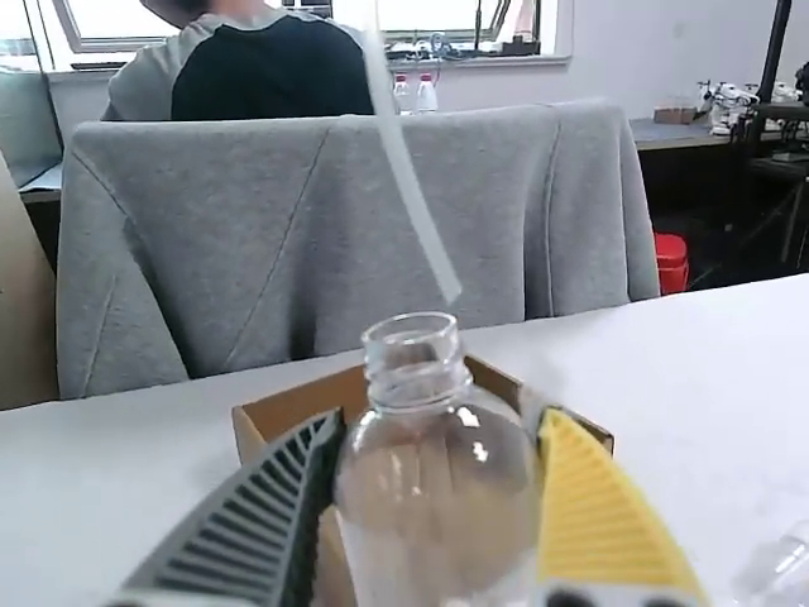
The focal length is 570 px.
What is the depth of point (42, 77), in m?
1.676
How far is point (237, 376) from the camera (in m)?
0.487
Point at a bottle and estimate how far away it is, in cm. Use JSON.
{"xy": [436, 487], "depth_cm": 10.6}
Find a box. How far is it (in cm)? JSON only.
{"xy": [276, 420], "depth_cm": 36.2}
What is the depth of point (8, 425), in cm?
44.2
